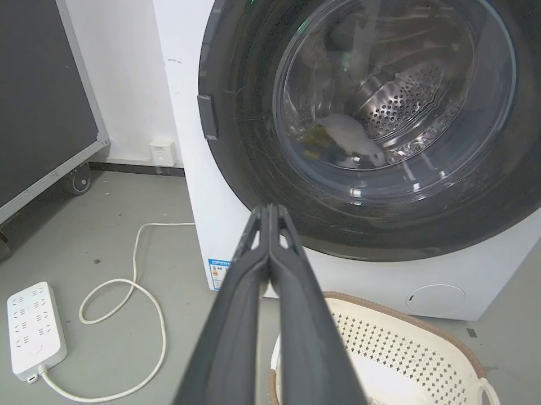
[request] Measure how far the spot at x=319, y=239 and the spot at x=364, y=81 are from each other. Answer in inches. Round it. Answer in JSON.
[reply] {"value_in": 10}
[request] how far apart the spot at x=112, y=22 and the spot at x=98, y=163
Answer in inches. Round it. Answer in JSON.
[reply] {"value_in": 24}
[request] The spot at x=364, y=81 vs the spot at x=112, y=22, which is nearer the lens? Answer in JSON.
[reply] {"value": "spot at x=364, y=81"}
